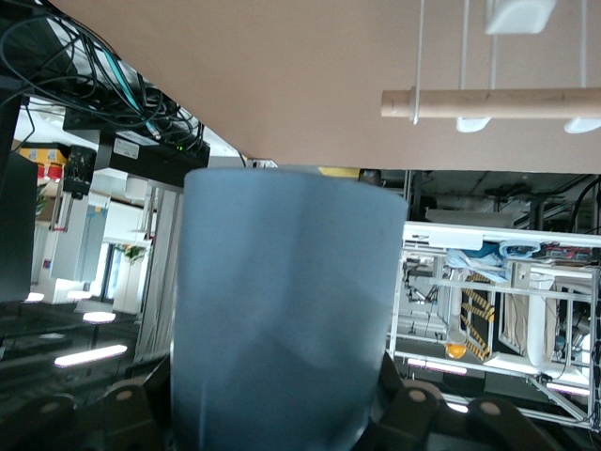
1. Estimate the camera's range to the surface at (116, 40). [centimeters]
It's roughly 47.7 cm from the lens.
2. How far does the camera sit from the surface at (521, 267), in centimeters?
Close to 223.5 cm.
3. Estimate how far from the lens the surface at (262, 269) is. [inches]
That's 3.6 in.
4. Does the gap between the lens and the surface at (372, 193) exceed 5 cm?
Yep.
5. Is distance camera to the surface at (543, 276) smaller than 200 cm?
Nope.
